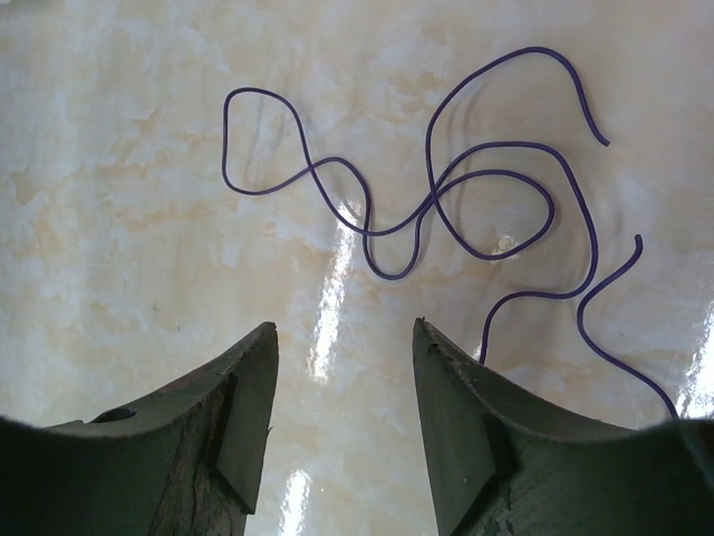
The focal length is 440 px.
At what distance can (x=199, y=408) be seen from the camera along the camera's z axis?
0.250ft

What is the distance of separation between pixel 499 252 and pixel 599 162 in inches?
1.82

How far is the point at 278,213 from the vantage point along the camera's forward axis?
21.7 centimetres

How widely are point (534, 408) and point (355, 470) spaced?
0.15m

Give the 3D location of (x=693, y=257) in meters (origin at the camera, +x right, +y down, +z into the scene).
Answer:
(0.109, -0.005, 0.140)

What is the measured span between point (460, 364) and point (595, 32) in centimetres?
12.7

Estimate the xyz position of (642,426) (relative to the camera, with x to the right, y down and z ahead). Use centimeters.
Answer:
(9.9, 5.3, 15.0)

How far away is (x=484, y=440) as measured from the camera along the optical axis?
71 millimetres

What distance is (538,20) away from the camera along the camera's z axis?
157 mm

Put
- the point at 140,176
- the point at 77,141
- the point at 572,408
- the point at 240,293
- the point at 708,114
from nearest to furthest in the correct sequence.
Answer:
the point at 708,114
the point at 572,408
the point at 240,293
the point at 140,176
the point at 77,141

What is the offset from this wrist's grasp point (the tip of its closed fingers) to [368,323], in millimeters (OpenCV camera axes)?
(9, 3, 48)

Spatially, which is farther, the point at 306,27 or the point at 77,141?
the point at 77,141

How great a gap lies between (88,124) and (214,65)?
117mm

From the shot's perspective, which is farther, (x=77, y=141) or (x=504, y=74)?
(x=77, y=141)

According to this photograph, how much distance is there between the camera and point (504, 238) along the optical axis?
0.549ft

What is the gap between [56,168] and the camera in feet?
1.01

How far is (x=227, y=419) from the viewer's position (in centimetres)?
8.4

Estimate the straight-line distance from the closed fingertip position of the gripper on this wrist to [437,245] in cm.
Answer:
5.7

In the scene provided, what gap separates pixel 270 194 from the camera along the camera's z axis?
0.718 feet

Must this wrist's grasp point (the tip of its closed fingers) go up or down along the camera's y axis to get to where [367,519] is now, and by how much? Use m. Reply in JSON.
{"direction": "down", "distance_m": 0.097}

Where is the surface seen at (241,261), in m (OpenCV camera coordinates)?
(-0.061, -0.005, 0.231)

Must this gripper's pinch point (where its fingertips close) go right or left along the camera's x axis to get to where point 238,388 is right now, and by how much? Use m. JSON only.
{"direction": "left", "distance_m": 0.021}

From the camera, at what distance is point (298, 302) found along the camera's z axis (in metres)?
0.21

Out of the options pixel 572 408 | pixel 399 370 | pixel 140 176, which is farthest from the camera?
pixel 140 176

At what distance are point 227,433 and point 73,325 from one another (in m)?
0.29

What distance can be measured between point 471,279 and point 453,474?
3.76 inches

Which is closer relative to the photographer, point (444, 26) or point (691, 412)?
point (691, 412)
